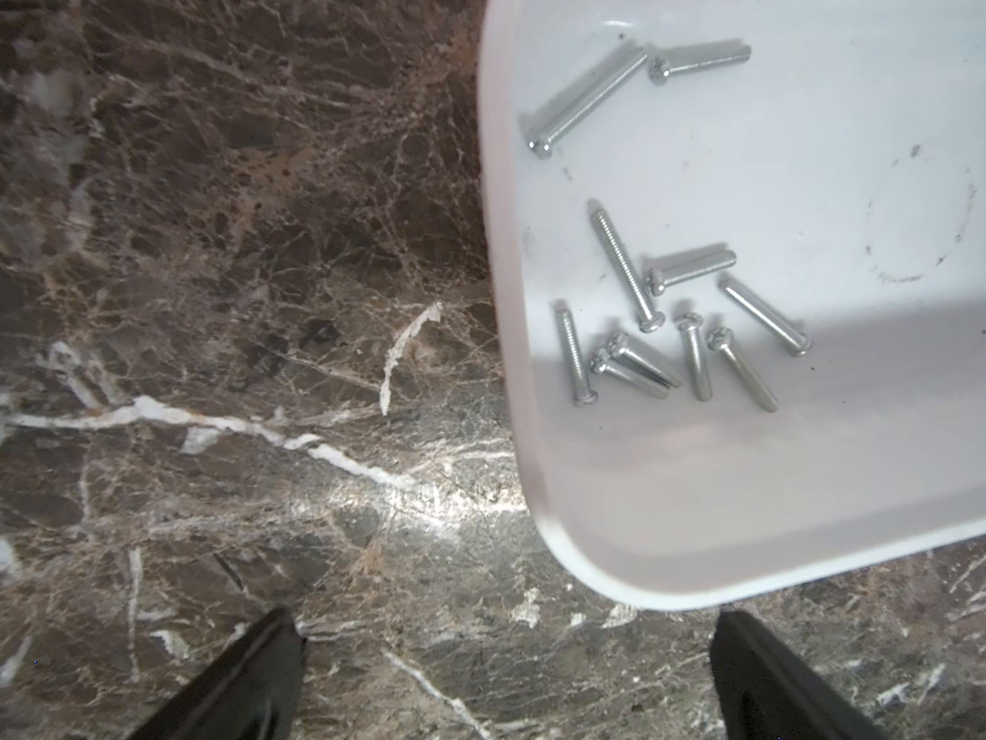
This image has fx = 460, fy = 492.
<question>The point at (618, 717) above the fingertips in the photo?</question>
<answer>No</answer>
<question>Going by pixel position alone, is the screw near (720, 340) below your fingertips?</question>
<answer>No</answer>
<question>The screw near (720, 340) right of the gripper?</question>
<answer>Yes</answer>
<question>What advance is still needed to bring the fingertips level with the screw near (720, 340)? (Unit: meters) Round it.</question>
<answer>0.09 m</answer>
